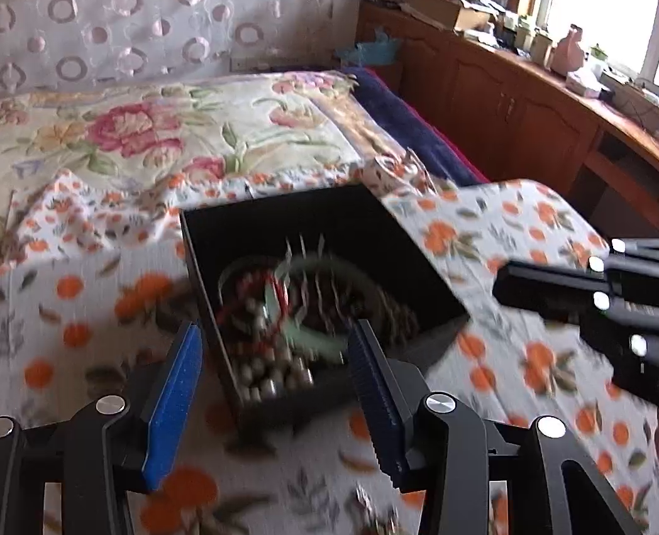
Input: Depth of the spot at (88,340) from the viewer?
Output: 20.2cm
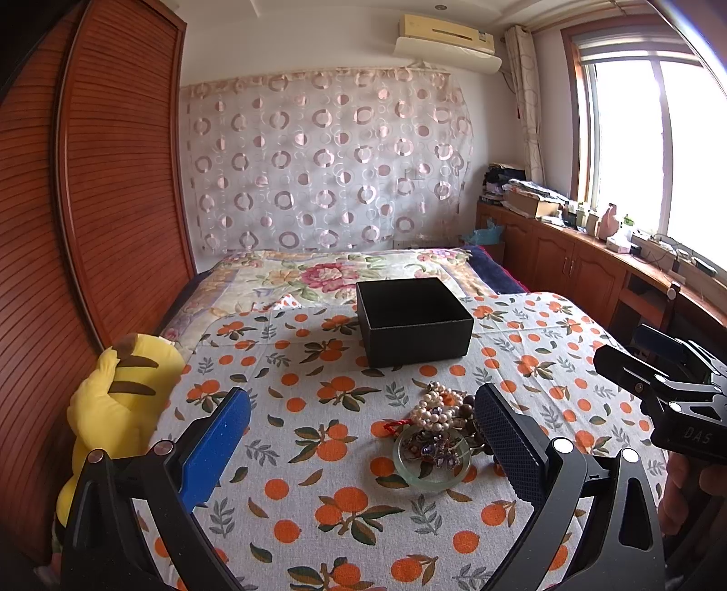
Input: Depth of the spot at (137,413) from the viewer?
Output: 34.1cm
